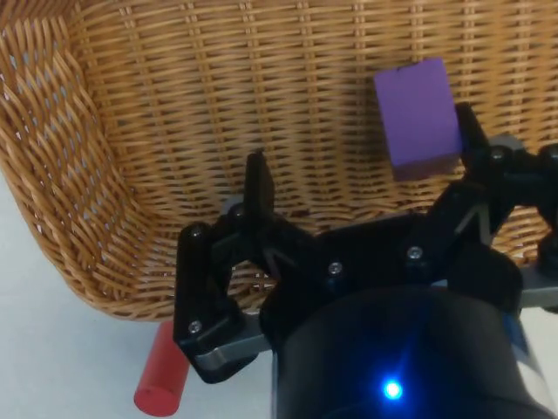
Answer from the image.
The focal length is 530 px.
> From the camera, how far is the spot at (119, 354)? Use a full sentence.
As far as I can tell, the spot at (119, 354) is 39.7 centimeters from the camera.
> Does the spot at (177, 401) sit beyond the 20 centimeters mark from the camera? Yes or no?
Yes
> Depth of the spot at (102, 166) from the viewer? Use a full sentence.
The camera sees the spot at (102, 166) at a depth of 28.9 centimeters.
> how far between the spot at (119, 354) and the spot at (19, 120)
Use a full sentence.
The distance separating the spot at (119, 354) and the spot at (19, 120) is roughly 21.4 centimeters.
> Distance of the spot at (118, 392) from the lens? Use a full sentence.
The z-distance from the camera to the spot at (118, 392) is 42.2 centimeters.
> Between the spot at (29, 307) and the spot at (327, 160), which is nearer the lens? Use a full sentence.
Between the spot at (327, 160) and the spot at (29, 307), the one more in the foreground is the spot at (327, 160).
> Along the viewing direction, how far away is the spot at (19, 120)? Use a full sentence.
In camera coordinates, the spot at (19, 120) has a depth of 24.0 centimeters.
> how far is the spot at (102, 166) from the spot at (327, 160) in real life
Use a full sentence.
A string stretched from the spot at (327, 160) to the spot at (102, 166) would measure 12.2 centimeters.
